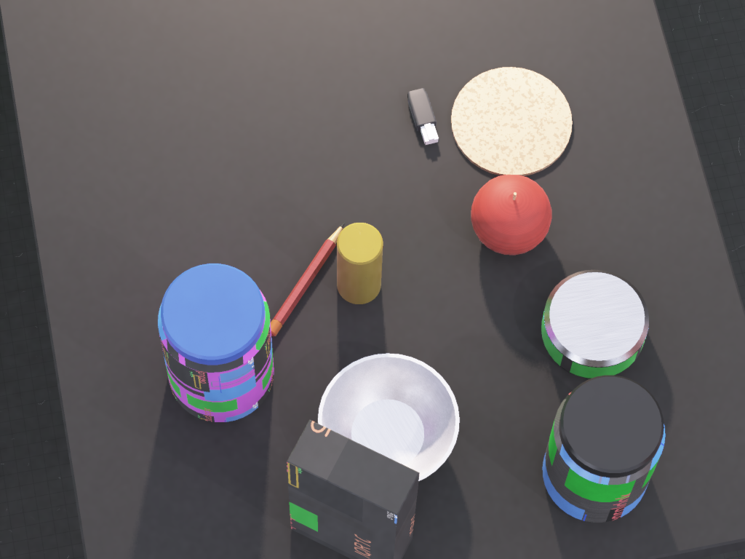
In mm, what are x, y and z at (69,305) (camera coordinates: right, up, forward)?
(-249, -21, 1799)

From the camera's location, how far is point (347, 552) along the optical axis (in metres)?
1.71

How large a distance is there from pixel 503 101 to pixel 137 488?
1.501ft

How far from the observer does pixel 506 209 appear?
1.77m

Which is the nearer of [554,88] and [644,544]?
[644,544]

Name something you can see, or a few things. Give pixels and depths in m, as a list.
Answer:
- coaster (511, 121): 1.867 m
- cylinder (359, 263): 1.726 m

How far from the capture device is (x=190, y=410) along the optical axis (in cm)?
174.8

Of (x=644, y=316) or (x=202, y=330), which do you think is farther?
(x=644, y=316)

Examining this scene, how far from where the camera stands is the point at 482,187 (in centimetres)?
179.8

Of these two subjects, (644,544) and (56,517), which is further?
(56,517)

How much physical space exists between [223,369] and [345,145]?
29.1 centimetres

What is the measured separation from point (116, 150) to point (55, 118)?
2.41 inches

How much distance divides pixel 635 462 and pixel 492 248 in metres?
0.26

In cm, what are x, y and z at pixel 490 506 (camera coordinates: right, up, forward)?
(9.4, -18.1, 173.8)

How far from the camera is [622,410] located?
1.64 metres

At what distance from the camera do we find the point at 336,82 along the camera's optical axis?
6.180 ft

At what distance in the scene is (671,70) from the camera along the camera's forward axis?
6.211 feet

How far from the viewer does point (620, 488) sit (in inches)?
64.84
